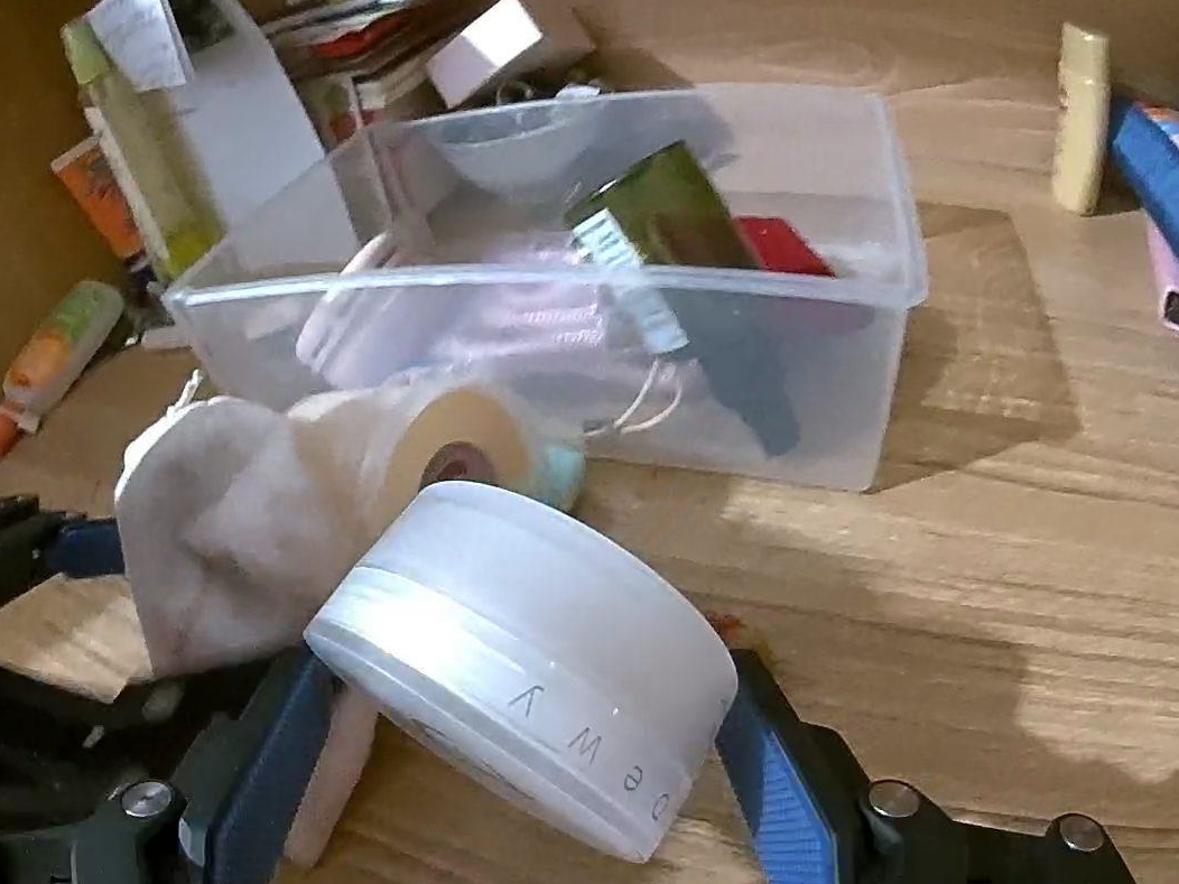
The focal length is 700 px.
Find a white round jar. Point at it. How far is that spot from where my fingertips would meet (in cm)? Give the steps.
Where the fingertips would meet: pixel (522, 679), depth ~ 12.9 cm
White round jar: pixel (527, 641), depth ~ 8.4 cm
Forward = object depth - fingertip depth = 8.4 - 12.9 = -4.5 cm
Right of the fingertips ~ 0.0 cm
Down from the fingertips ~ -1.8 cm
Total distance = sqrt(forward**2 + right**2 + down**2) = sqrt((-4.5)**2 + 0.0**2 + (-1.8)**2) = 4.8 cm
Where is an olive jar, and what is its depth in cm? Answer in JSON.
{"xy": [661, 215], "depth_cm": 16.8}
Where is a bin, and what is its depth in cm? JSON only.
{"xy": [885, 372], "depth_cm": 15.5}
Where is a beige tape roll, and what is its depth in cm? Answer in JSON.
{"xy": [471, 439], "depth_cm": 17.2}
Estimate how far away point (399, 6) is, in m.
0.304
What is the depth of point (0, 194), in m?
0.353
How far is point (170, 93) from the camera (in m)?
0.349
